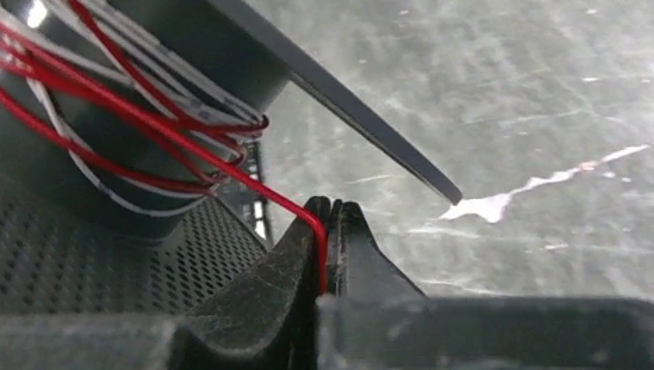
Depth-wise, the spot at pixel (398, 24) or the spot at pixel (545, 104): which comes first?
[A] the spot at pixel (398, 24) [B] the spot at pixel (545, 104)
B
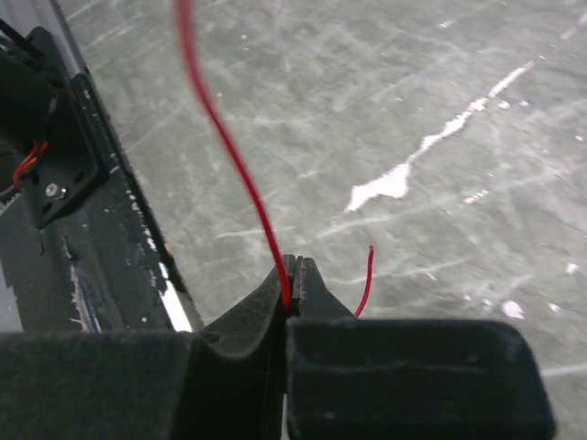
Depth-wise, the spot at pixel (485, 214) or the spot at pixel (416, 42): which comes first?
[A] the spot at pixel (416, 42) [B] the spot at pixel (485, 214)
B
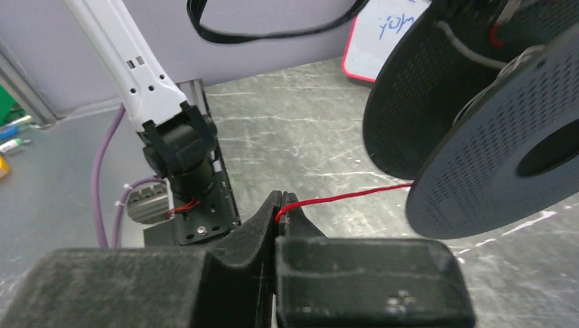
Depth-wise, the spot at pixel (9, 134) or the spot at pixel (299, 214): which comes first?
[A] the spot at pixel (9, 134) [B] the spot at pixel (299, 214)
B
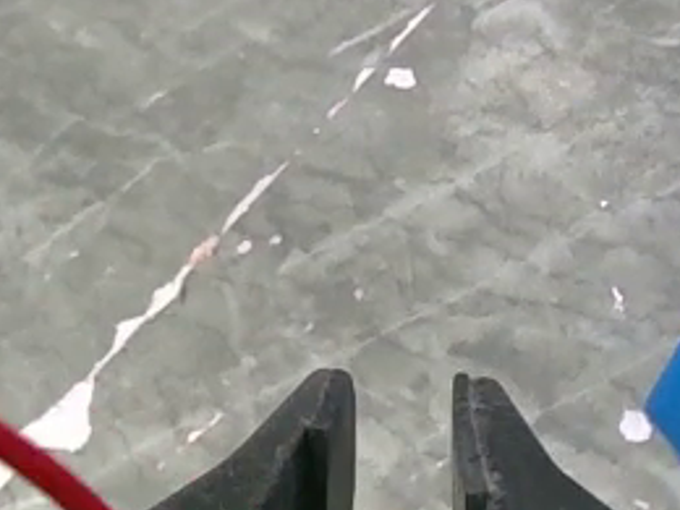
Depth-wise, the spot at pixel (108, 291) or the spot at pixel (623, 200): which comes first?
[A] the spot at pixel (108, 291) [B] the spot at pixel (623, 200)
B
